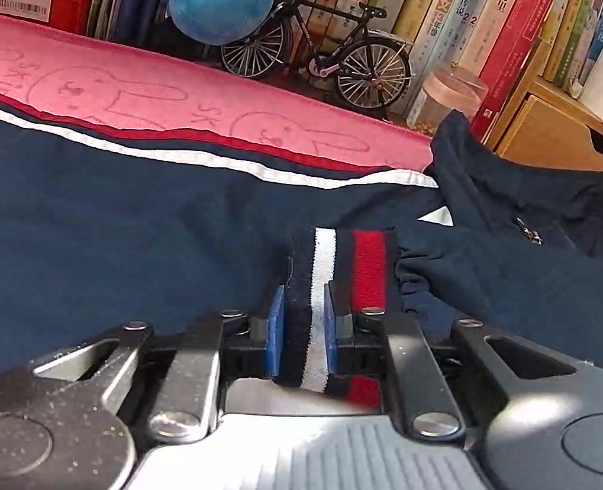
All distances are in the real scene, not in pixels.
What distance separates pixel 410,186 from pixel 542,393? -> 19 cm
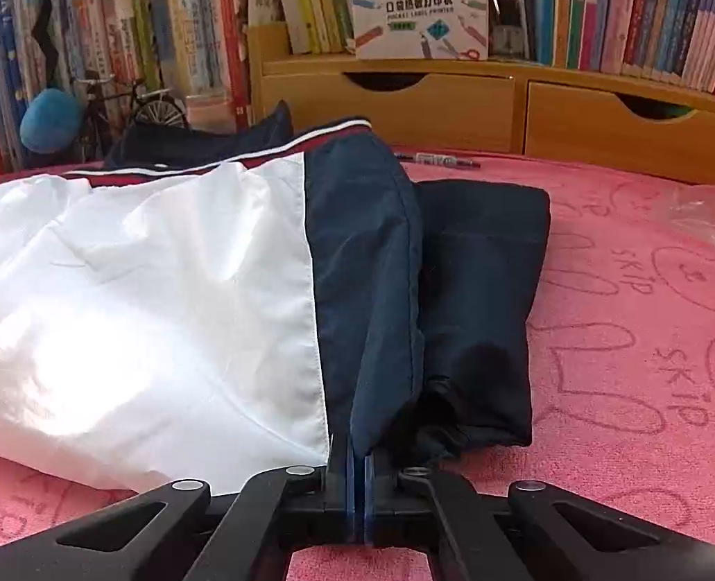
What distance separates pixel 639,314 from pixel 534,315? -> 6 cm
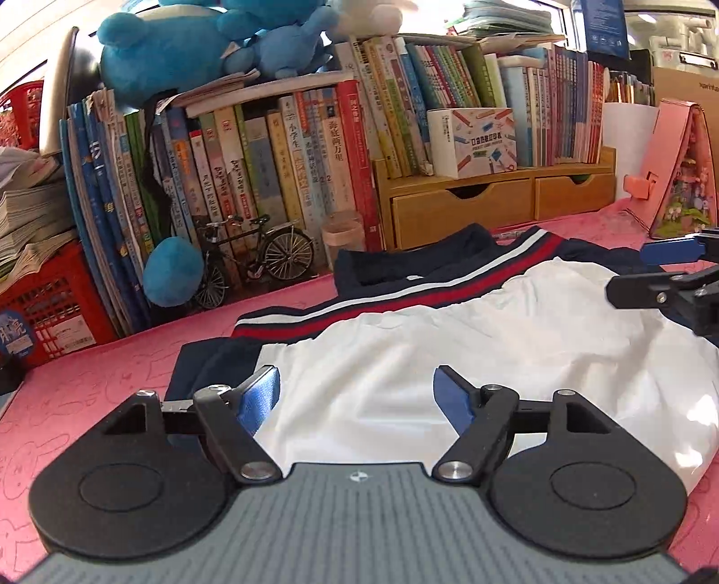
What distance separates pixel 156,373 from pixel 487,291? -> 31 cm
